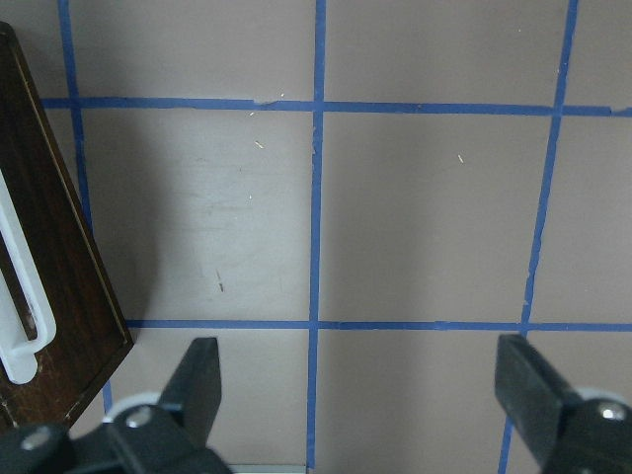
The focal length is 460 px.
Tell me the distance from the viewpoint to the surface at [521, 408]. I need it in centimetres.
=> 12.6 cm
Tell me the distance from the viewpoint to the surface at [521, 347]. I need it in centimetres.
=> 13.5 cm
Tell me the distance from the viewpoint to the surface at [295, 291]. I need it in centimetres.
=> 50.6 cm
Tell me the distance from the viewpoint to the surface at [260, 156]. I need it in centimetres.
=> 46.6 cm
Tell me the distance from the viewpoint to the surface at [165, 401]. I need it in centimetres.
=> 11.0 cm
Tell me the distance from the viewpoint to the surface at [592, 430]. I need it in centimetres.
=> 9.4 cm
